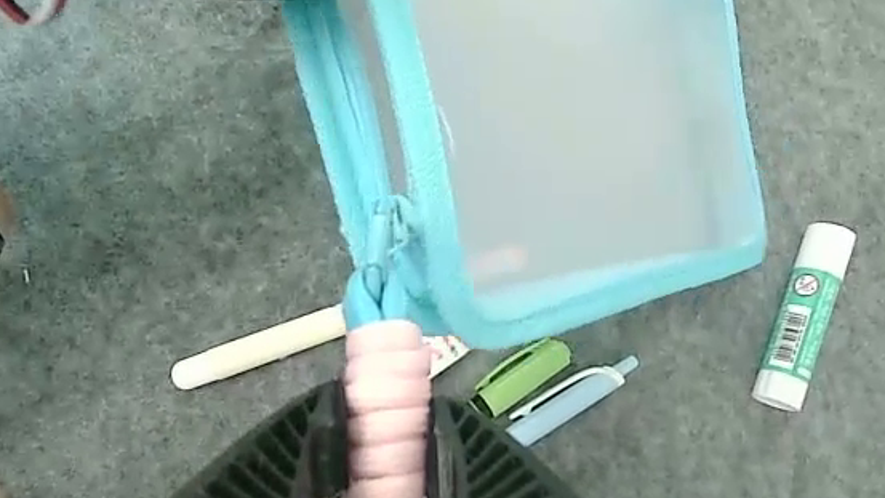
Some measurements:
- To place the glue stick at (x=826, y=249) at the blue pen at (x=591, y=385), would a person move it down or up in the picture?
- down
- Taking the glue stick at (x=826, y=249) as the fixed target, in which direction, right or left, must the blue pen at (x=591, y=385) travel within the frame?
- right
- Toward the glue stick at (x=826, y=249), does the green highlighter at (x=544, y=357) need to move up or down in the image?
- up
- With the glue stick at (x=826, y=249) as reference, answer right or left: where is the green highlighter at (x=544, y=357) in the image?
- left
